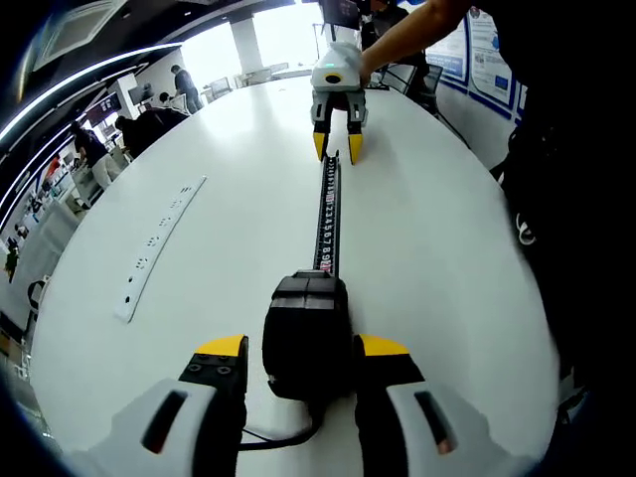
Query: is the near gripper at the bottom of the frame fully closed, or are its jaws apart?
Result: Its jaws are apart, with the black tape measure case between them.
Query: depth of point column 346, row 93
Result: 29.3cm, roughly.
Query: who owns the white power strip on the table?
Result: Can't tell from the photo.
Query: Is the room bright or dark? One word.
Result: Bright
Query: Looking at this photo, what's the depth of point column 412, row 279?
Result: Maybe 18.8cm.
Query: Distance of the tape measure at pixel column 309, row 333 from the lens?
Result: Roughly 8.7cm from the viewpoint.
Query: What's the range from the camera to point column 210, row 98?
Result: Around 365.9cm.
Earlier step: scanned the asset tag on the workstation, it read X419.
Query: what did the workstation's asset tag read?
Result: The asset tag read X419.
